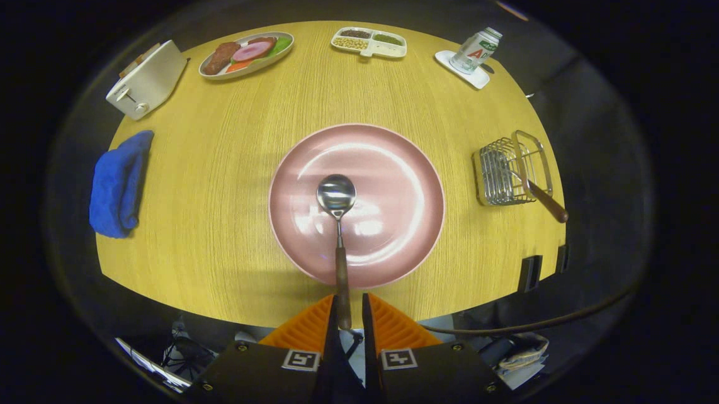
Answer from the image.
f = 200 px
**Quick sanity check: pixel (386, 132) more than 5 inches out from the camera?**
yes

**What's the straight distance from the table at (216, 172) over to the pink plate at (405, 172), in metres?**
0.248

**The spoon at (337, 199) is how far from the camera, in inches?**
8.7

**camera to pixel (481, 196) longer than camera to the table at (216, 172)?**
yes

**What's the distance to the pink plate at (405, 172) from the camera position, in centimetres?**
25.1

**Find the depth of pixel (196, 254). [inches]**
7.5

